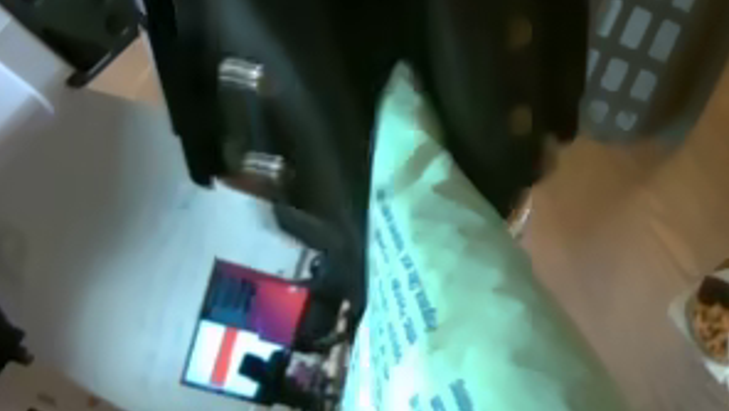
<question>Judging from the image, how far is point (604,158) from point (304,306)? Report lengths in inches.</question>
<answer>approx. 74.8 inches</answer>
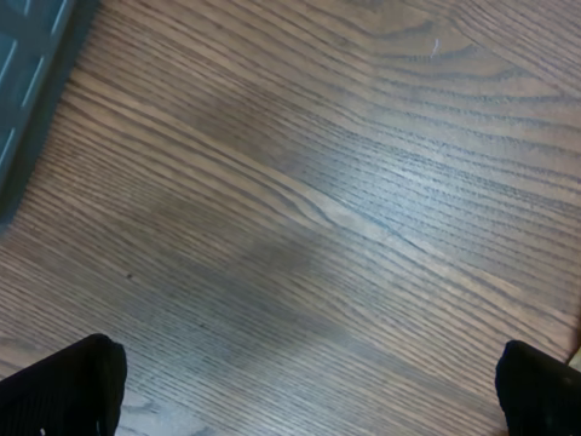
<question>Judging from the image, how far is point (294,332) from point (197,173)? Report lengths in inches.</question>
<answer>approx. 4.5 inches</answer>
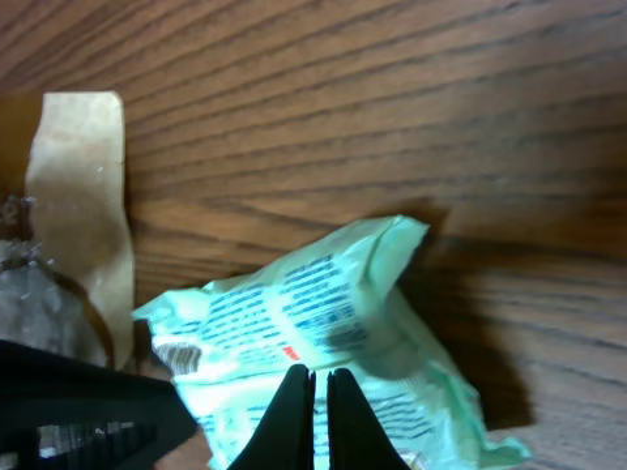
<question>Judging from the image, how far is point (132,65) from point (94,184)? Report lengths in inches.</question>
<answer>approx. 2.0 inches</answer>
